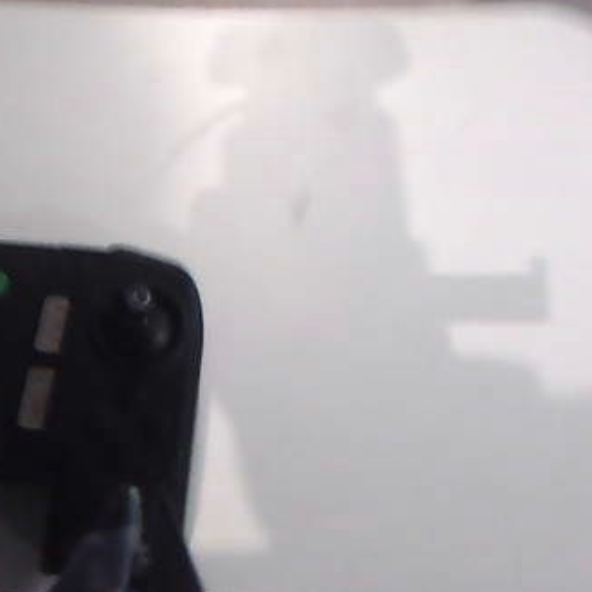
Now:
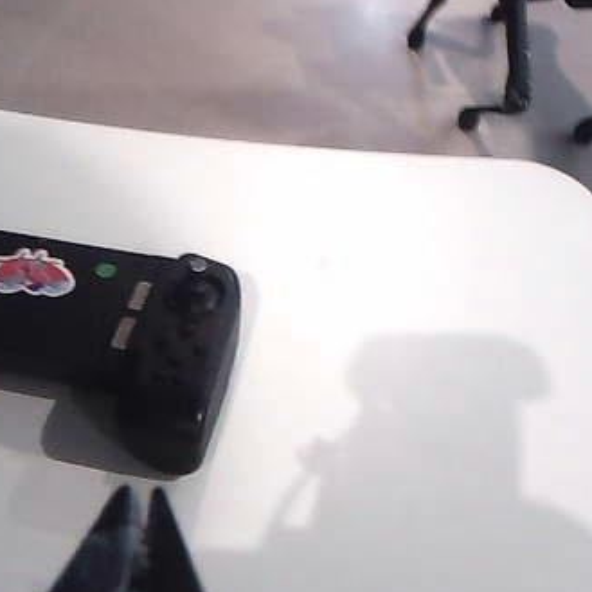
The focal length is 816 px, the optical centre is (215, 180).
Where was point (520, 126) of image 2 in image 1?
out of view
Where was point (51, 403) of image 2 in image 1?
out of view
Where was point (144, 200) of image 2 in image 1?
[34, 124]
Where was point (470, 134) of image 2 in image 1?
out of view
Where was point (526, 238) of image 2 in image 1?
[557, 134]
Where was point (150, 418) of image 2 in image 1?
hidden
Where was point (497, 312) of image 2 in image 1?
[536, 258]
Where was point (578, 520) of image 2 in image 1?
out of view
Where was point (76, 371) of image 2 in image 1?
out of view
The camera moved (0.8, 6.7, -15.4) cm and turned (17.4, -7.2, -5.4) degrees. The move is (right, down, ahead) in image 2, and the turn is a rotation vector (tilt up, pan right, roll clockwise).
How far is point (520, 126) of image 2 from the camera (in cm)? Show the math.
Same point in image 1: out of view, so can't triangulate
Depth by eye ~ 180.3 cm
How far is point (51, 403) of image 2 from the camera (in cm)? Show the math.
Same point in image 1: out of view, so can't triangulate
Depth by eye ~ 39.3 cm
